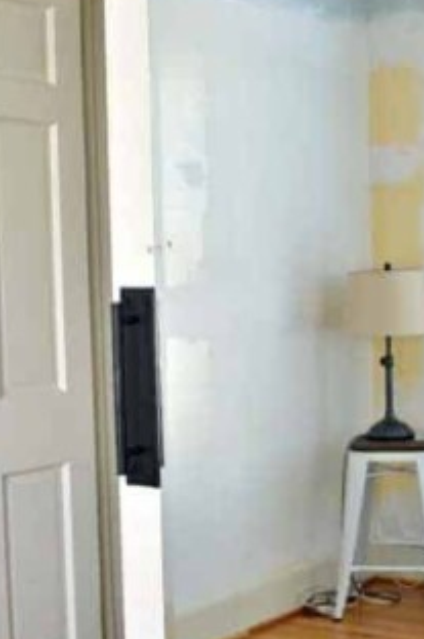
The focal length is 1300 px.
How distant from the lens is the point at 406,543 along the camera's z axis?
2262 mm

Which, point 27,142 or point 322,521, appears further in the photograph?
point 27,142

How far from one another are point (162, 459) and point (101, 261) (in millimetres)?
1449

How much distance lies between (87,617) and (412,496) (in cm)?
178

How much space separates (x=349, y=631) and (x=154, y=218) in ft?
2.80

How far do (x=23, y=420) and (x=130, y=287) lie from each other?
1167mm

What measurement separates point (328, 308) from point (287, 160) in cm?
29

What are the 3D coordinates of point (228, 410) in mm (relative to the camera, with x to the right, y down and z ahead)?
(32, 175, 2505)

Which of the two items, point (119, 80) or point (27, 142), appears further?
point (27, 142)

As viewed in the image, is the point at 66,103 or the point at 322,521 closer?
the point at 322,521

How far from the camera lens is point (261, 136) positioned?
2.45 meters

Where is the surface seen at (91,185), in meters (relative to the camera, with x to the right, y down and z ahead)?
(-0.35, -0.39, 3.82)

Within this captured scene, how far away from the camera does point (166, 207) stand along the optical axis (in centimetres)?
250

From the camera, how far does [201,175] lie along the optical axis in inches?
98.4

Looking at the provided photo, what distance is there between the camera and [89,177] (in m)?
3.82

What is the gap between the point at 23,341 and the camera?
360 cm

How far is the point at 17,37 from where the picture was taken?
11.7ft

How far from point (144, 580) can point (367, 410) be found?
585 millimetres

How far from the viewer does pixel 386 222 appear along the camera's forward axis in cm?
225

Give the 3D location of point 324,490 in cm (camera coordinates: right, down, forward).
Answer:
(21, 31, 238)

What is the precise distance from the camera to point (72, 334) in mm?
3721
